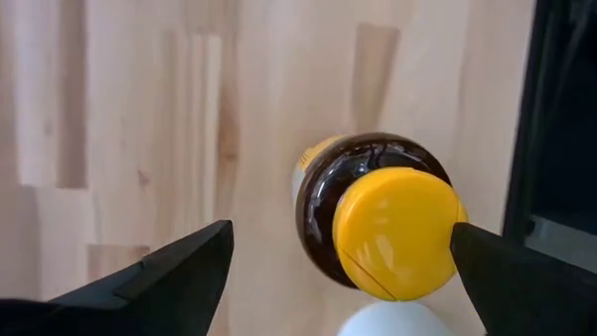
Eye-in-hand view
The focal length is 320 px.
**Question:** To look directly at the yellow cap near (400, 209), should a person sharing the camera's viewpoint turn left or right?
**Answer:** right

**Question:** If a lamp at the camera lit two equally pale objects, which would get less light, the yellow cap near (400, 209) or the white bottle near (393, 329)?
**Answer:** the white bottle

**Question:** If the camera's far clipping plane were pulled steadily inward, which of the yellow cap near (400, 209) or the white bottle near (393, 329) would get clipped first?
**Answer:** the white bottle

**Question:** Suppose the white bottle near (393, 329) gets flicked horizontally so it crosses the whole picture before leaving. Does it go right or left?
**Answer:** left

